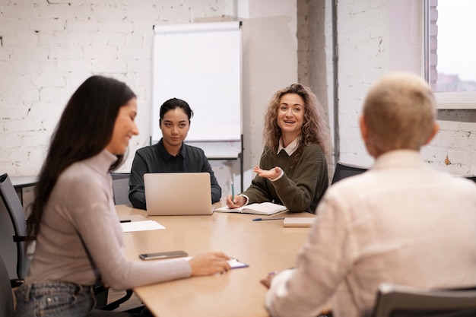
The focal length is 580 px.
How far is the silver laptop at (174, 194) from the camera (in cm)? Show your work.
Edge pixels: (144, 194), (211, 193)
Real size parallel to the image plane ≈ 32.7 cm
Size in pixels = √((211 - 144)² + (194 - 193)²) = 67 px
Distance = focal length · real size / size in pixels = 580 · 32.7 / 67 = 283.1 cm
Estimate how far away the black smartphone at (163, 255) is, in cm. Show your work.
Edge pixels: (139, 257), (187, 253)
Real size parallel to the image plane ≈ 17.0 cm
Size in pixels = √((187 - 139)² + (257 - 253)²) = 48 px
Distance = focal length · real size / size in pixels = 580 · 17.0 / 48 = 205.4 cm
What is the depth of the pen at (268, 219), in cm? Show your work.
Edge pixels: (252, 219), (284, 218)
Real size parallel to the image plane ≈ 15.3 cm
Size in pixels = √((284 - 252)² + (219 - 218)²) = 32 px
Distance = focal length · real size / size in pixels = 580 · 15.3 / 32 = 277.3 cm
